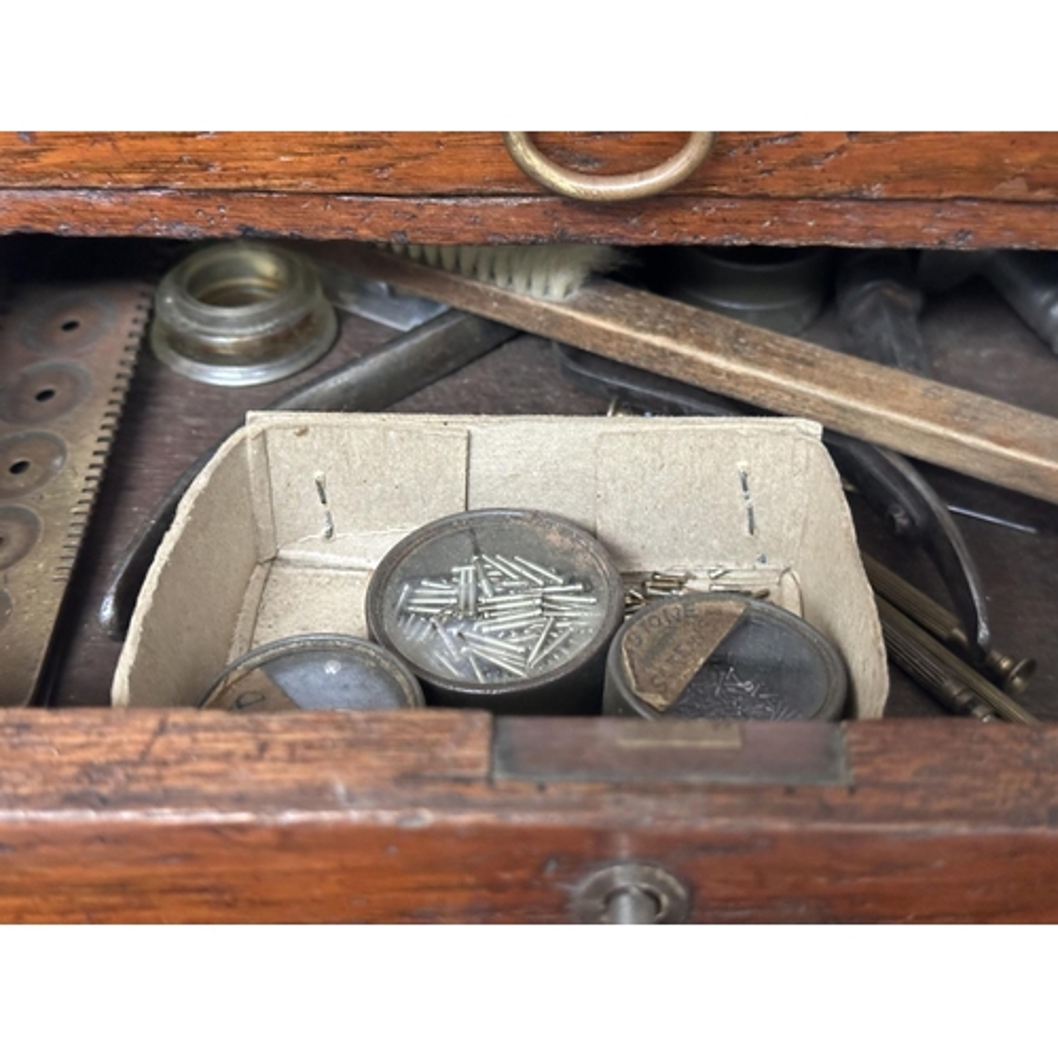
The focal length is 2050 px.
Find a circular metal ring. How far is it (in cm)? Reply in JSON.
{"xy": [608, 183], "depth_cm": 29.5}
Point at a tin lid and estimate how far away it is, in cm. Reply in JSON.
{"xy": [496, 599], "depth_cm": 31.9}
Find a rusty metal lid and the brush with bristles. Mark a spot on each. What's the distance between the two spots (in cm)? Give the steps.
Rusty metal lid: pixel (722, 663), depth ≈ 30.5 cm
Brush with bristles: pixel (521, 265), depth ≈ 34.6 cm
Offset in the image plane ≈ 7.1 cm
Depth offset = 34.6 - 30.5 = 4.1 cm
Straight-line distance = √(offset in the image plane² + depth offset²) = √(7.1² + 4.1²) = 8.2 cm
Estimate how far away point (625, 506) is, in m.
0.327
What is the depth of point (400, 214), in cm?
31.2
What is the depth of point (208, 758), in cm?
24.9
